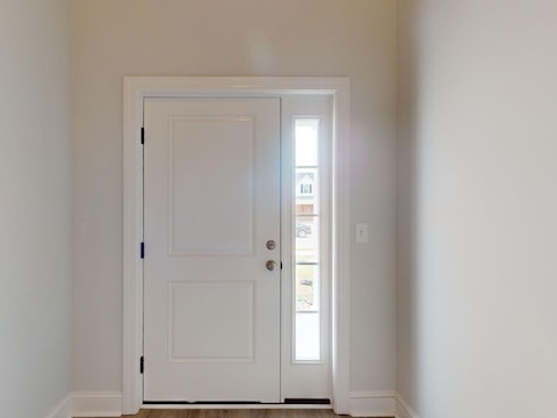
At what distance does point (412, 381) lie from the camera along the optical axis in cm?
231

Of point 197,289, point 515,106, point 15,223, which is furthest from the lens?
point 197,289

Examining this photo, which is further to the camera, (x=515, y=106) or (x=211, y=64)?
(x=211, y=64)

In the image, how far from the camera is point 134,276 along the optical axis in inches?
93.3

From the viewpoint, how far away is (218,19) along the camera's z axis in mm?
2401

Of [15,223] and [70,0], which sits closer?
[15,223]

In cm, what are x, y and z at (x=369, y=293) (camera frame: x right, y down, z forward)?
(54, 51, 250)

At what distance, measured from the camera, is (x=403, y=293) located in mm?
2430

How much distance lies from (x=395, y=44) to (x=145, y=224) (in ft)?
6.12

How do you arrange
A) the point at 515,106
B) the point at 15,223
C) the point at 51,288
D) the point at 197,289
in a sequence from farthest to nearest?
the point at 197,289, the point at 51,288, the point at 15,223, the point at 515,106

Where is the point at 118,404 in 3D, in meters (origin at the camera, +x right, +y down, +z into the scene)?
(-0.95, 1.16, 2.34)

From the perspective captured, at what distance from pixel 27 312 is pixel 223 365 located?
45.7 inches

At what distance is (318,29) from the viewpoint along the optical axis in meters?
2.46

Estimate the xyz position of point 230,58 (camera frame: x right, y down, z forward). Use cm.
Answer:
(-29, -90, 241)

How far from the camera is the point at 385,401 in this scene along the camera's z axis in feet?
8.18

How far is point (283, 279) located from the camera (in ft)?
8.31

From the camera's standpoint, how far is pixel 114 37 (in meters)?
2.35

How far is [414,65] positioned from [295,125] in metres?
0.74

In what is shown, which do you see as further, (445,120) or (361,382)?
(361,382)

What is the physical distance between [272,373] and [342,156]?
1400 millimetres

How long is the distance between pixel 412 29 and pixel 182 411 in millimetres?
2574

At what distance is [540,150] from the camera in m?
1.36

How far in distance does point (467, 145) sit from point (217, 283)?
5.08 feet
